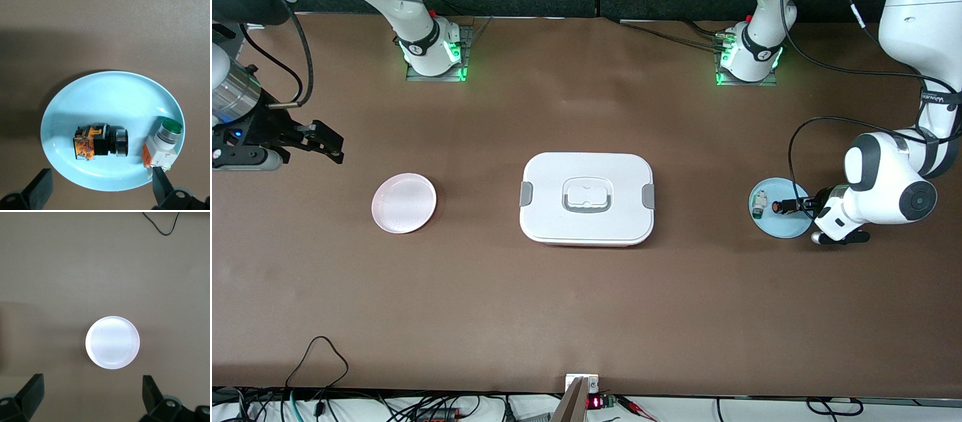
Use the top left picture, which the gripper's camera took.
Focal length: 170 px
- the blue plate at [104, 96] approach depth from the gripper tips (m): 0.05
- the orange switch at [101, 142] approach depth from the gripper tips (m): 0.04
